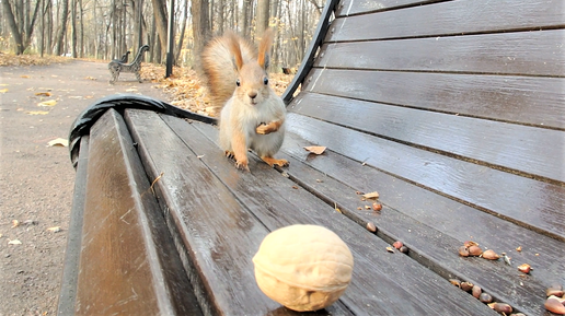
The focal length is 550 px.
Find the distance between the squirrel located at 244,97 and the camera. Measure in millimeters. ~762 millimeters
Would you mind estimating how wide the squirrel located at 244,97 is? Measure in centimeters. ~8.8 centimeters
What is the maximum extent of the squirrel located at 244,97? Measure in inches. ~7.9 inches
